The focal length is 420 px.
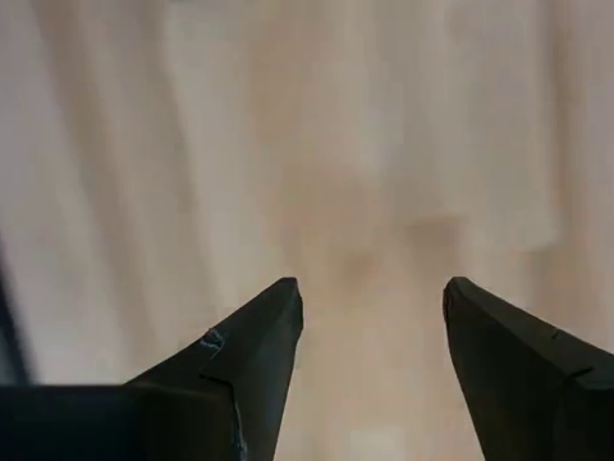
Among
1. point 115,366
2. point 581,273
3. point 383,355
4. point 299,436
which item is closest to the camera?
point 581,273

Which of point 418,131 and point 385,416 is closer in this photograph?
point 418,131

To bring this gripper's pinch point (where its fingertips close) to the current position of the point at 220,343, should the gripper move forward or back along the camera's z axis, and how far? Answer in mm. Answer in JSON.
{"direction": "back", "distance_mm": 38}

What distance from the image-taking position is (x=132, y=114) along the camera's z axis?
9.07 inches

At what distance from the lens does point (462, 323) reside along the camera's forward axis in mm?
90

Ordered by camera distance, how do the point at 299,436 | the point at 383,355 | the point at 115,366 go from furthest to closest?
the point at 115,366
the point at 299,436
the point at 383,355

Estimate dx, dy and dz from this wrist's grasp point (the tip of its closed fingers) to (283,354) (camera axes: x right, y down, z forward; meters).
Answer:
(-0.024, 0.008, -0.020)

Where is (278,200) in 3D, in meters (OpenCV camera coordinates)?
(-0.014, -0.016, 0.218)

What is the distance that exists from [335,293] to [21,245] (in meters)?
0.196

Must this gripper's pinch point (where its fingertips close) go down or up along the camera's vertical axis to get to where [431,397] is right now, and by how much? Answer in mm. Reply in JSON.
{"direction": "down", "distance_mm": 70}

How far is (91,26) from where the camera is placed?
227 mm

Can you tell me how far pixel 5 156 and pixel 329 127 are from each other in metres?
0.195

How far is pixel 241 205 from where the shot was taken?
22.4 centimetres

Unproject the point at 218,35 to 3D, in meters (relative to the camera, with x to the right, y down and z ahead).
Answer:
(-0.044, -0.098, 0.211)

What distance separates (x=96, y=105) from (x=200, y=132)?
0.063 metres

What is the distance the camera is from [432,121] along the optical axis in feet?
0.627

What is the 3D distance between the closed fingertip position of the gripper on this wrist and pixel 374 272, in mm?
104

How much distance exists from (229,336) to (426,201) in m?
0.148

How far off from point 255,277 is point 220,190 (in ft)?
0.164

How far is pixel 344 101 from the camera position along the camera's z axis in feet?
0.657

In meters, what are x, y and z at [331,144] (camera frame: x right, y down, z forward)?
(0.013, -0.043, 0.205)

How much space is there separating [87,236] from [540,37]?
258 mm

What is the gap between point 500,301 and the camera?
87mm

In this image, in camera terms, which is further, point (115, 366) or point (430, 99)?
point (115, 366)

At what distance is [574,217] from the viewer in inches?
7.16

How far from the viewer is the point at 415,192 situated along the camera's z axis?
199 millimetres

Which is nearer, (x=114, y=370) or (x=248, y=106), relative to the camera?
(x=248, y=106)
